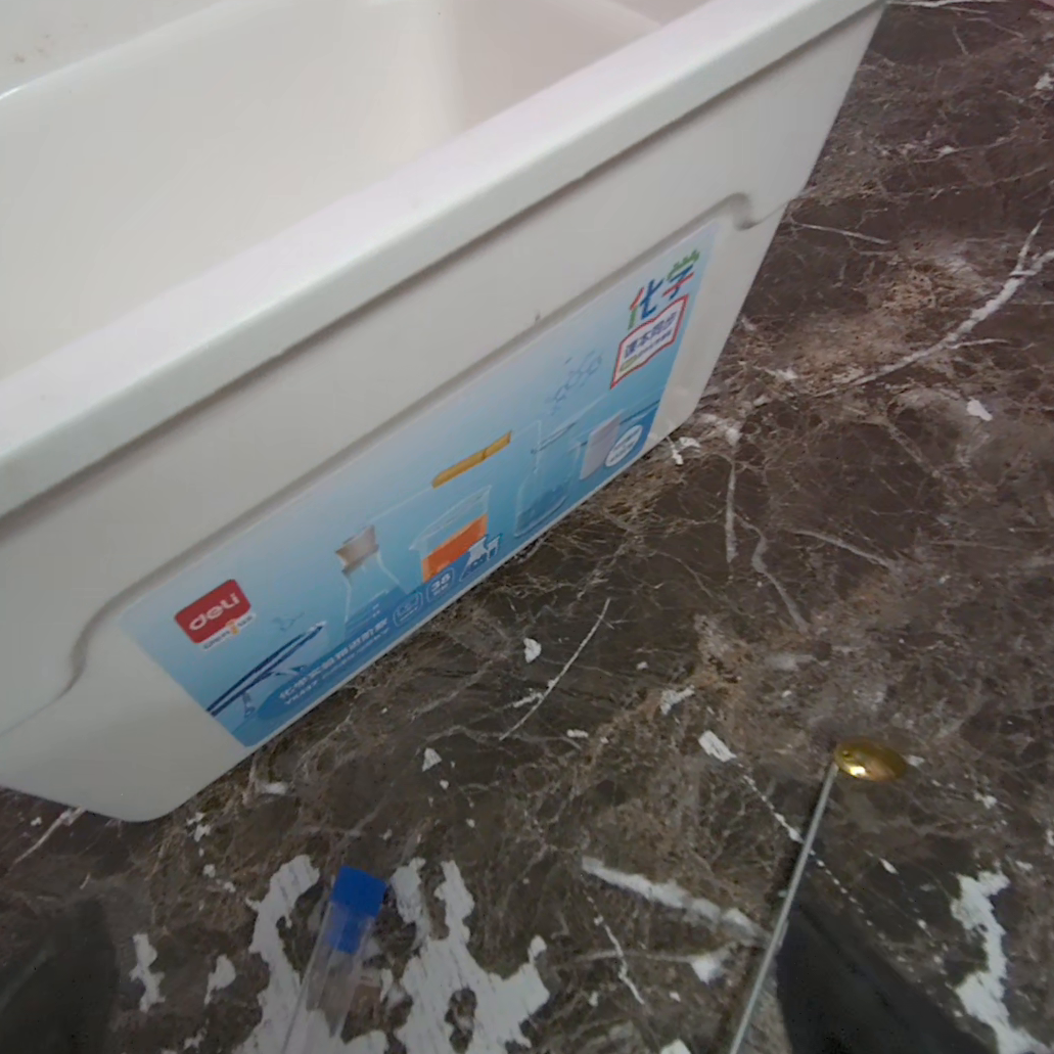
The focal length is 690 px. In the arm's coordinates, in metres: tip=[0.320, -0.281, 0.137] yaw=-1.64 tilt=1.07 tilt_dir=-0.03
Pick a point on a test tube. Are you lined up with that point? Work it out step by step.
Test tube: at (331, 980)
Spot straight below the gripper: (462, 999)
Offset right in the image: about -0.038 m
Offset up in the image: about 0.005 m
Image right, in the arm's axes = (cos(yaw), sin(yaw)) = (cos(-1.64), sin(-1.64)) = (-0.069, -0.998)
Image up, in the arm's axes = (-sin(yaw), cos(yaw)) = (0.998, -0.069)
Move = offset right * image right + offset up * image up = -0.038 * (-0.069, -0.998) + 0.005 * (0.998, -0.069) = (0.008, 0.038) m
New position = tip + move = (0.320, -0.281) + (0.008, 0.038) = (0.328, -0.243) m
Distance to move = sqrt(0.008^2 + 0.038^2) = 0.039 m
Lined up (within 0.02 m)? 0.039 >= 0.02, so no
